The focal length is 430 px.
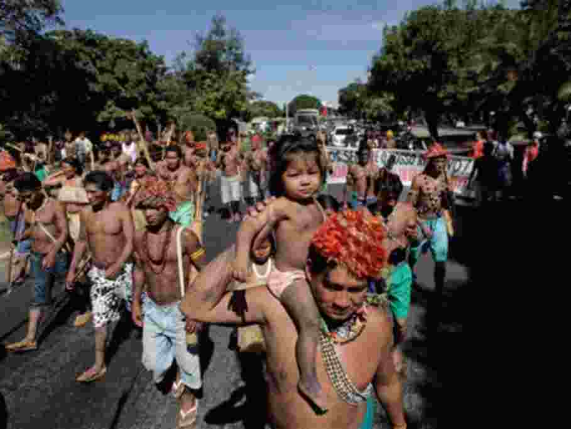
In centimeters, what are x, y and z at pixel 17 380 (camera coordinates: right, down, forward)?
(-283, 175, 459)

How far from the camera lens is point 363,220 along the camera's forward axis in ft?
5.44

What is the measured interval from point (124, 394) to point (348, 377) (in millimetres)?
3286

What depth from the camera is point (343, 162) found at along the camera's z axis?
19.8 meters

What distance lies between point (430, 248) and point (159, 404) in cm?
391

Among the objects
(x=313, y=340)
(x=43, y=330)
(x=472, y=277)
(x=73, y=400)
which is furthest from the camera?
(x=472, y=277)

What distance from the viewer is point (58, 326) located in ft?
19.3

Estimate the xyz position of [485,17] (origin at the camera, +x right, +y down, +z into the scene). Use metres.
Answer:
(16.56, -16.22, 35.84)

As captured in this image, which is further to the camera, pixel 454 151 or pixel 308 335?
pixel 454 151

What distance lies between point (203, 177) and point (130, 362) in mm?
7464

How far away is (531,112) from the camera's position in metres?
21.5

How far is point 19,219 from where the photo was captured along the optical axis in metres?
5.58

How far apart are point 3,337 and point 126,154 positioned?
7.00 meters

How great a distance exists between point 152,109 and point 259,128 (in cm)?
1468

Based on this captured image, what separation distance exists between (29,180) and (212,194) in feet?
38.7

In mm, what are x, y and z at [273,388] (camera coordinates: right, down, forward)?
(-53, 767, 1919)

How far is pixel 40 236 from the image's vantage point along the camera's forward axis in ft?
16.6

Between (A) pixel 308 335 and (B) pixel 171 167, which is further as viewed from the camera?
(B) pixel 171 167

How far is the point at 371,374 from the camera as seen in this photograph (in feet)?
6.23

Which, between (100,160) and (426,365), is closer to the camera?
(426,365)

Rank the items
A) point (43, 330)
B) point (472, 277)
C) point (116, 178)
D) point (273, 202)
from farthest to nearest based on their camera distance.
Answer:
point (116, 178) > point (472, 277) > point (43, 330) > point (273, 202)

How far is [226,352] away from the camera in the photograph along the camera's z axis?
16.7 feet

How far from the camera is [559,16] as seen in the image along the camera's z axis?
53.7 ft
